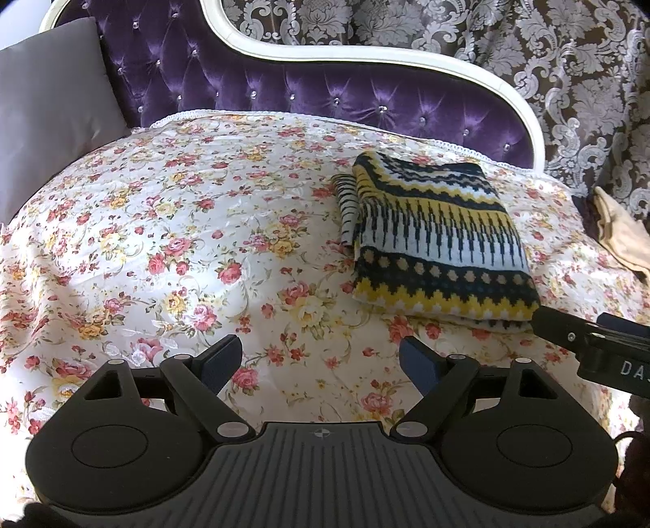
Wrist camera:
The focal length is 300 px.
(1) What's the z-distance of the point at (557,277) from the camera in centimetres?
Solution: 30.0cm.
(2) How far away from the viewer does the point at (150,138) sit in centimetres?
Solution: 48.1cm.
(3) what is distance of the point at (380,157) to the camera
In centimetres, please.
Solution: 37.7cm.
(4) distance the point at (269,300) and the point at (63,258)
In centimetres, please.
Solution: 27.9cm.
